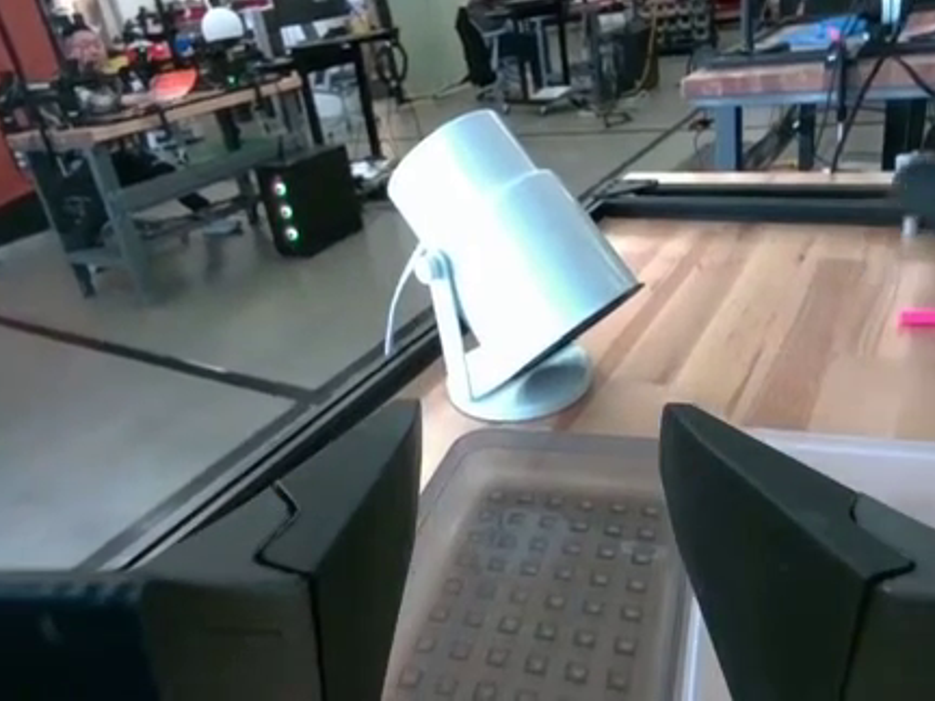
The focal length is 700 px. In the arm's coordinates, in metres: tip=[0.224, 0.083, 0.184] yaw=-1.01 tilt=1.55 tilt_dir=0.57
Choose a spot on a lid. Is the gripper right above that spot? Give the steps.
Lid: pixel (550, 574)
Going straight down, the gripper lands: below the image
Gap right in the image ≈ -0.009 m
Gap up in the image ≈ 0.172 m
Image right, in the arm's axes = (cos(yaw), sin(yaw)) = (cos(-1.01), sin(-1.01)) = (0.532, -0.847)
Image up, in the arm's axes = (-sin(yaw), cos(yaw)) = (0.847, 0.532)
Move = gap right × image right + gap up × image up = -0.009 × (0.532, -0.847) + 0.172 × (0.847, 0.532) = (0.141, 0.099) m
Target = tip + move = (0.224, 0.083) + (0.141, 0.099) = (0.365, 0.182) m
Distance to move = √(0.141² + 0.099²) = 0.172 m
Lined up (within 0.02 m)? 0.172 ≥ 0.02, so no
